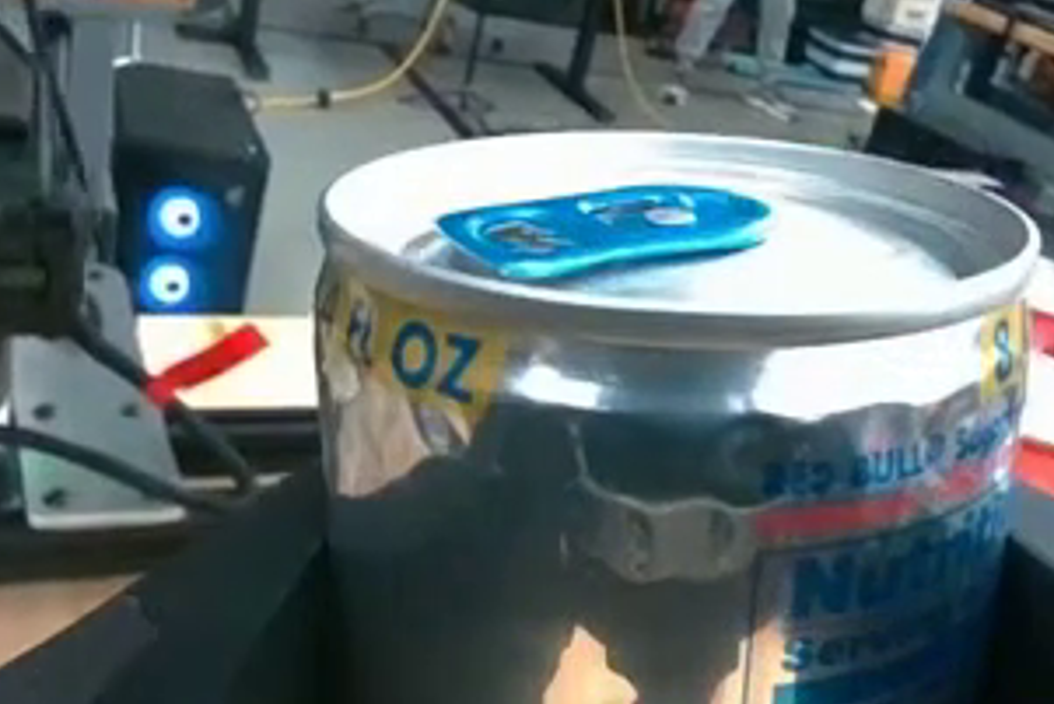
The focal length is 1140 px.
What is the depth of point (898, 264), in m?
0.079
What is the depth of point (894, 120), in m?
3.455
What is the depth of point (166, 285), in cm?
181.2
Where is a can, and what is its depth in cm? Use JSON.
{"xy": [674, 453], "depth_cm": 6.5}
